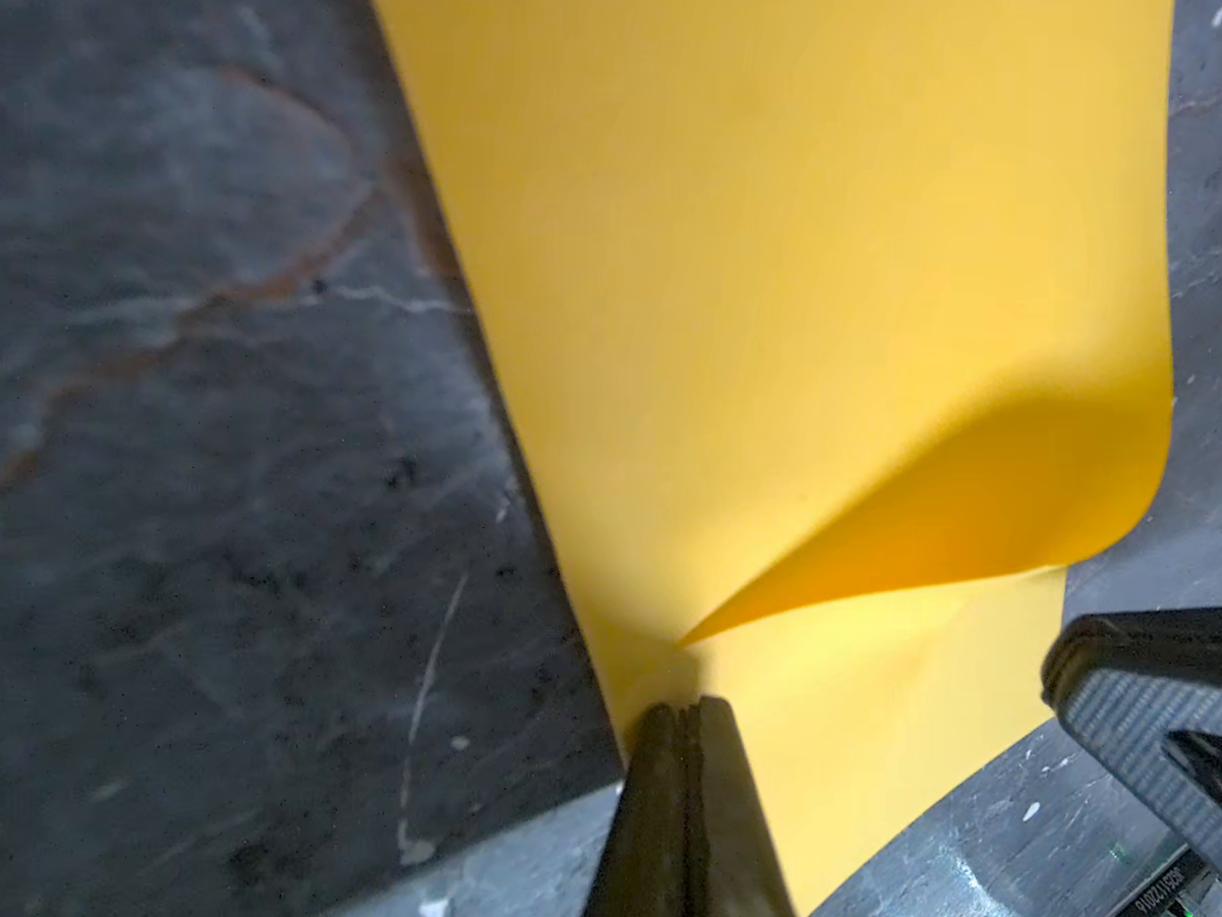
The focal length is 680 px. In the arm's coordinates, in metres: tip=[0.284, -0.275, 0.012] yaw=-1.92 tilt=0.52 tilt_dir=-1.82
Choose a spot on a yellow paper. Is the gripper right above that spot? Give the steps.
Yellow paper: at (781, 26)
Spot straight below the gripper: (669, 734)
Error right in the picture ~ 0.011 m
Error up in the picture ~ 0.086 m
Picture right, in the arm's axes = (cos(yaw), sin(yaw)) = (cos(-1.92), sin(-1.92)) = (-0.342, -0.940)
Picture up, in the arm's axes = (-sin(yaw), cos(yaw)) = (0.940, -0.342)
Move = error right * picture right + error up * picture up = 0.011 * (-0.342, -0.940) + 0.086 * (0.940, -0.342) = (0.077, -0.040) m
Target = tip + move = (0.284, -0.275) + (0.077, -0.040) = (0.361, -0.315) m
Distance to move = sqrt(0.077**2 + (-0.040)**2) = 0.087 m
Lined up (within 0.02 m)? 0.087 >= 0.02, so no
